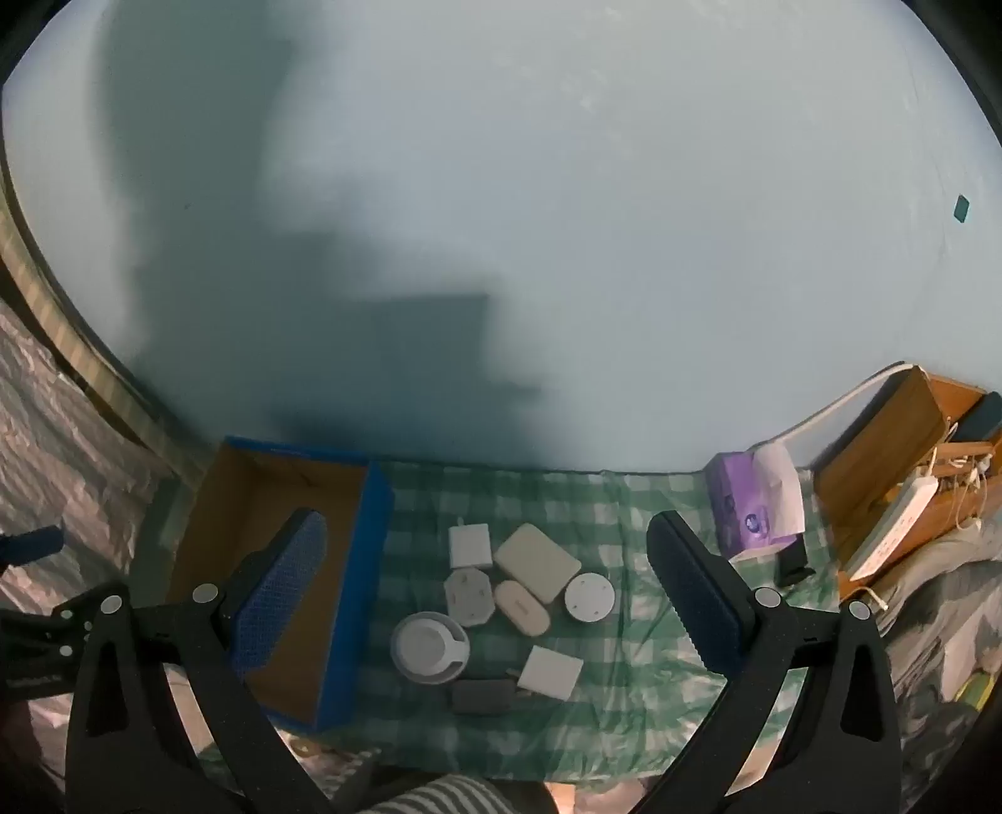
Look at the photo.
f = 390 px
Operator: Please tell me whether the puck at [588, 597] or the round dish at [431, 647] is farther from the camera.
Robot: The puck.
Operator: Estimate depth: the charger at [470, 546].
Robot: 42.3 centimeters.
Operator: Seen from the camera, which is farther off, the dark block at [480, 695] or the flat case at [538, 561]?
Robot: The flat case.
Operator: What width must the gripper clear to close on the charger at [470, 546]?
Robot: 4.8 centimeters.
Operator: How far is the checked cloth at [626, 700] from where the picture was taken?
Robot: 32.0 centimeters.
